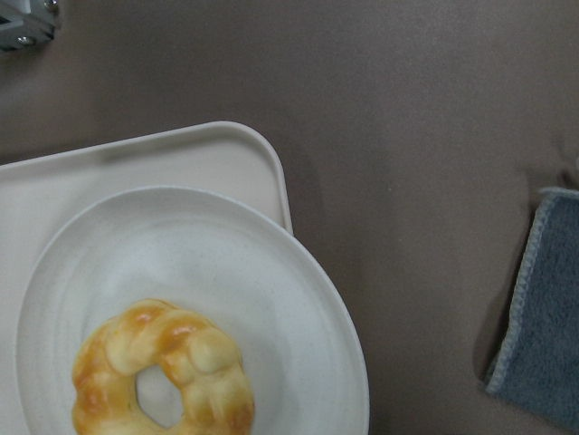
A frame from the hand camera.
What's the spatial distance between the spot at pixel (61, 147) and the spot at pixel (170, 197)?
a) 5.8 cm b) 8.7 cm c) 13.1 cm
b
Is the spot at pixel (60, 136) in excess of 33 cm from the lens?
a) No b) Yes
a
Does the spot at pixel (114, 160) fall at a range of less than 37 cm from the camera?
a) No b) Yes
b
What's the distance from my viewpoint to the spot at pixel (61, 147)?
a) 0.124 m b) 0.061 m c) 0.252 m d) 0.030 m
c
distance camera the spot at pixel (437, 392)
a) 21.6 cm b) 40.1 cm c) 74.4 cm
a
